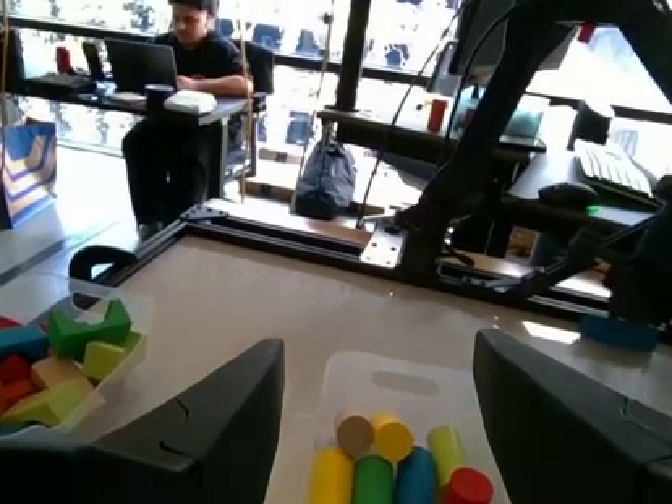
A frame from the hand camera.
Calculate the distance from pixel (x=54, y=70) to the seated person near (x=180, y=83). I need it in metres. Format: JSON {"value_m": 0.65}
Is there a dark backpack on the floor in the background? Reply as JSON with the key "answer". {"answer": "yes"}
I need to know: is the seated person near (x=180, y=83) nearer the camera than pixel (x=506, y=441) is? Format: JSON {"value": false}
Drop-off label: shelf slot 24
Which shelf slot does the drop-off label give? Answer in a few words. Shelf slot 24
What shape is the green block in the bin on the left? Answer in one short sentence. It is a bridge-like block with an arch cut out of it.
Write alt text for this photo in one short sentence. A robot gripper hovers over a table with clear bins of colourful blocks in a bright office.
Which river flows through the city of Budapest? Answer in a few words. The Danube
